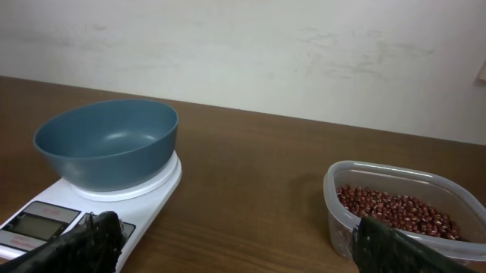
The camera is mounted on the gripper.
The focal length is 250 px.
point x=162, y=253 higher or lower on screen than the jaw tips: Lower.
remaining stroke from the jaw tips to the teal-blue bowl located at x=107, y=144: 0.270 m.
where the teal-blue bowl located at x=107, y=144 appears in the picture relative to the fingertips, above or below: Above.
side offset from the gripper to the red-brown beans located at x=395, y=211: Right: 0.185 m.
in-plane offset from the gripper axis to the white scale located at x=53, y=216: Left: 0.219 m and down: 0.133 m.
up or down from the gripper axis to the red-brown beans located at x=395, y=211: Down.
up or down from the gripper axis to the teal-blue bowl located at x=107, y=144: Down.
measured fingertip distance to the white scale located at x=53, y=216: 0.295 m.
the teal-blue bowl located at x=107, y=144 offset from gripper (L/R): Left: 0.211 m.
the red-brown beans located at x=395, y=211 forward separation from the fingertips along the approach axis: 0.161 m.
